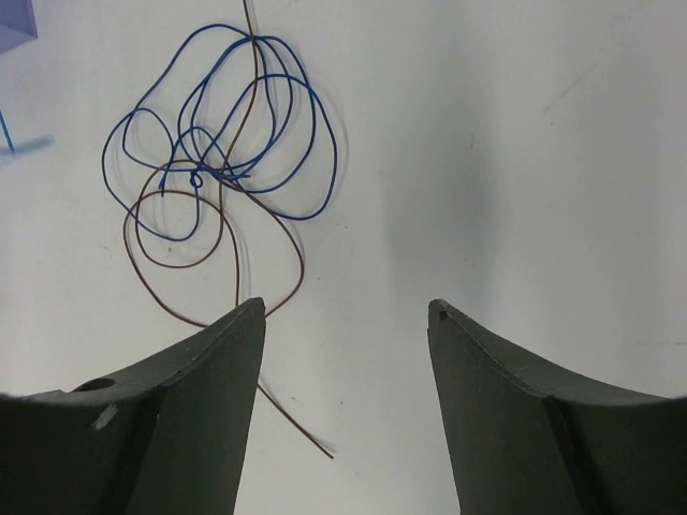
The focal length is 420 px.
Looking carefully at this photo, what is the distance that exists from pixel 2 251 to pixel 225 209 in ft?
0.872

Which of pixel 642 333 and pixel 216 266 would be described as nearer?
pixel 642 333

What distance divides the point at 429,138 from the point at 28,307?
39.6cm

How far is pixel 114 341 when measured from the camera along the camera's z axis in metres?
0.351

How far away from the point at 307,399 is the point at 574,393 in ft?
0.781

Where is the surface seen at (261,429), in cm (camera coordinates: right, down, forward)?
(-6.3, 12.3, 30.4)

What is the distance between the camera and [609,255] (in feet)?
0.683

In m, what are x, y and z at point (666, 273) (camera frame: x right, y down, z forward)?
(0.153, 0.006, 0.200)

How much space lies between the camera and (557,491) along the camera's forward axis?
0.063 meters

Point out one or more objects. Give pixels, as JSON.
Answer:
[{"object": "dark brown wire", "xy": [215, 241]}]

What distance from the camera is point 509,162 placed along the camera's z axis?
22.0cm

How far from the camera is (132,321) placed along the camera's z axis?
33.9cm

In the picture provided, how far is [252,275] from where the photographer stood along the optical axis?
0.290 metres

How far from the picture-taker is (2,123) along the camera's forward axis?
14.66 inches

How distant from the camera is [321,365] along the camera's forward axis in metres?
0.278

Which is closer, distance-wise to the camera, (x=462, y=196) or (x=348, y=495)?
(x=462, y=196)

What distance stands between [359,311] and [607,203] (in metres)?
0.147

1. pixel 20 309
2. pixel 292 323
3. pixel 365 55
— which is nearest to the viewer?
pixel 365 55
